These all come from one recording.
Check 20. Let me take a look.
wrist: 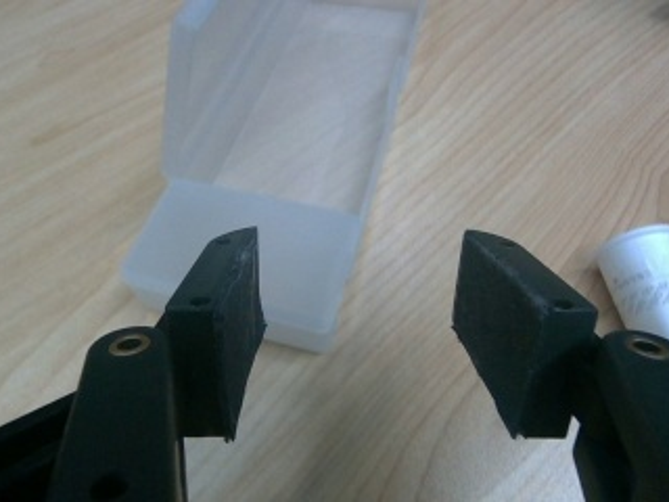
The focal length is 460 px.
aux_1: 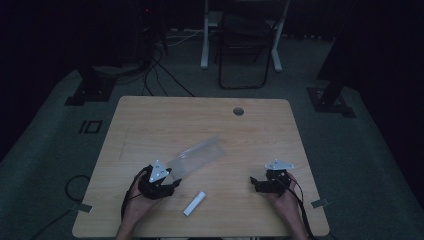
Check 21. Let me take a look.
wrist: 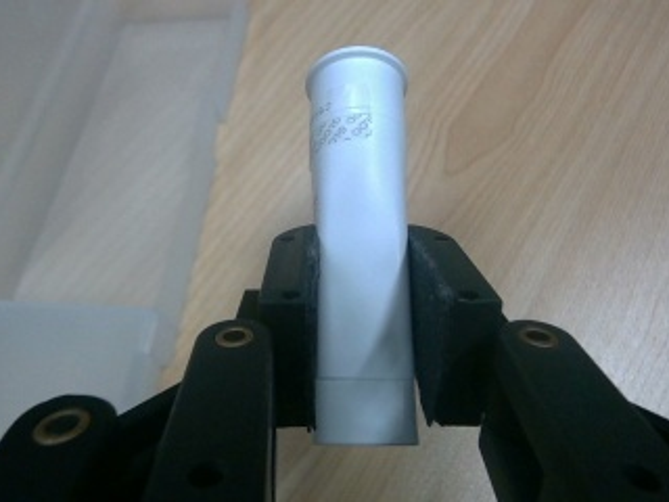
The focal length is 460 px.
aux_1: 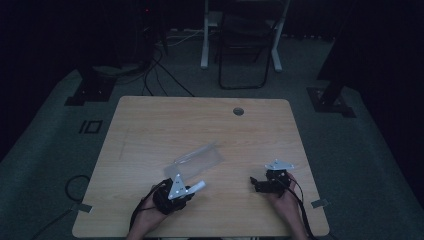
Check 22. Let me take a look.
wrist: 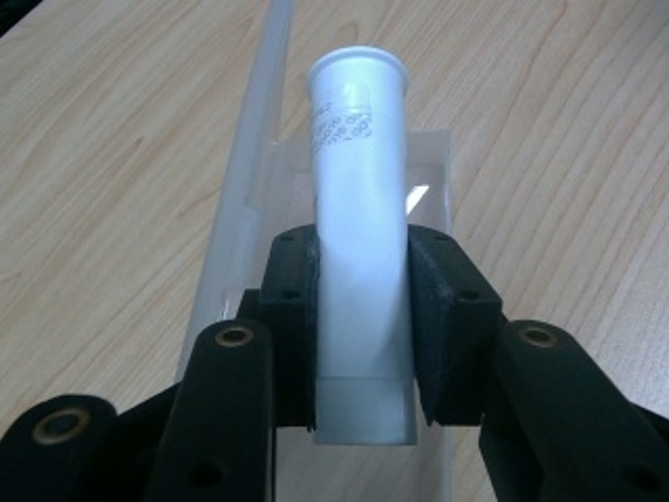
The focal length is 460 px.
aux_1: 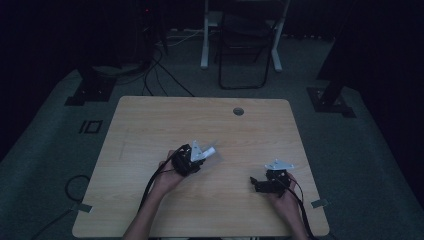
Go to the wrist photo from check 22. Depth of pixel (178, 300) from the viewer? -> about 19.2 cm
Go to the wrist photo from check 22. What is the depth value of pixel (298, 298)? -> about 7.8 cm
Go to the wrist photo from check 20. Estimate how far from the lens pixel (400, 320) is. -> about 16.0 cm
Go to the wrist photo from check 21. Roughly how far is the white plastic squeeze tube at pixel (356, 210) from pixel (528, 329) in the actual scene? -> about 4.3 cm
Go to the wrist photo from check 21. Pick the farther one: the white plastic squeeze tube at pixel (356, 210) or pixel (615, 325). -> pixel (615, 325)
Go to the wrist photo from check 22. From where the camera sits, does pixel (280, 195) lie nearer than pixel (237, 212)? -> no
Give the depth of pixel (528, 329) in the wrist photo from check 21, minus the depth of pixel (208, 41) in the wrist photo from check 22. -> -19.2 cm
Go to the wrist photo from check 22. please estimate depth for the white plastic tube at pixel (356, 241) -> about 9.9 cm
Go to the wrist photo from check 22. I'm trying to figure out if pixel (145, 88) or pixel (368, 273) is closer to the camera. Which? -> pixel (368, 273)
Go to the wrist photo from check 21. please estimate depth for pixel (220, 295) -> about 16.2 cm
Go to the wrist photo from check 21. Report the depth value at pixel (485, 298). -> about 7.6 cm
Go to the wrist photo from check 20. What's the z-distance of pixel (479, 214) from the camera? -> about 18.4 cm
